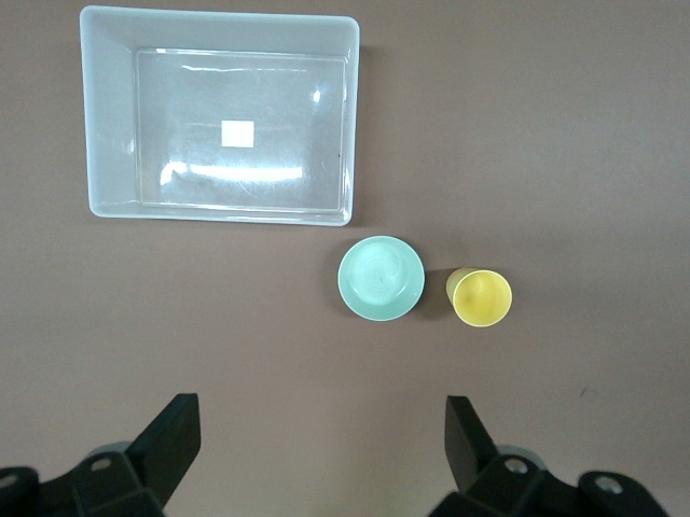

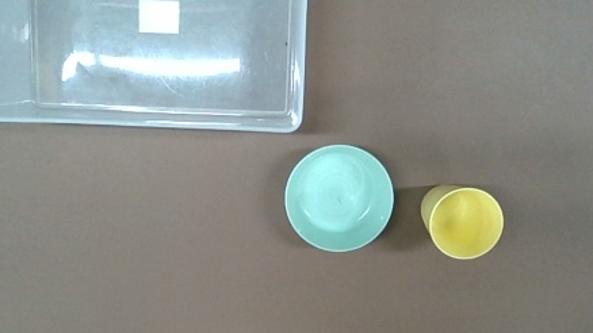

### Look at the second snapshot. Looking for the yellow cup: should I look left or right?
right

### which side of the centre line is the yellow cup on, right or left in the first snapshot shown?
right

